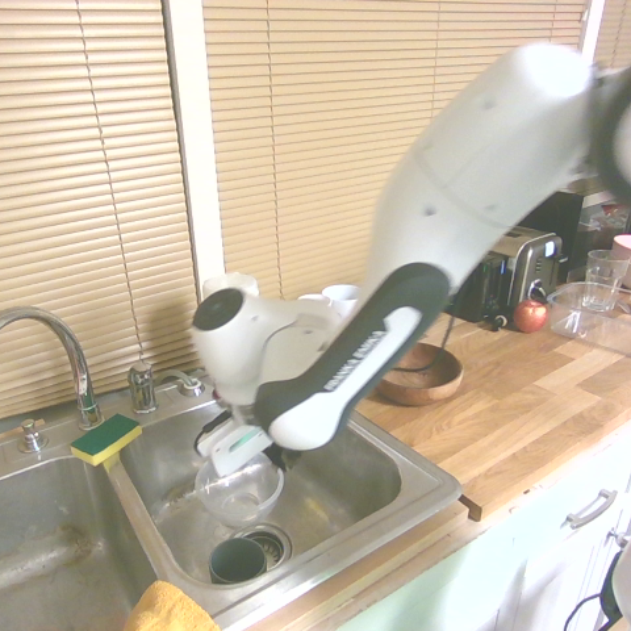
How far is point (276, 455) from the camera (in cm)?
77.5
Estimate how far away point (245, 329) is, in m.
0.58
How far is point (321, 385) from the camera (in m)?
0.49
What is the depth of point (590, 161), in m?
0.37
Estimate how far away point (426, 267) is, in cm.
42.7
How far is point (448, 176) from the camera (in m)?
0.40
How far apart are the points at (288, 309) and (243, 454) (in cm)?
23.9
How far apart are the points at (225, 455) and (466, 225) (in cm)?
43.4
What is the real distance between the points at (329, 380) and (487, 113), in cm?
25.3
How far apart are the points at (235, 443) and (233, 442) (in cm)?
0.6
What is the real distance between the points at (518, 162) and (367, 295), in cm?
15.1
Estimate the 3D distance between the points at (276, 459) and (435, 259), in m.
0.45
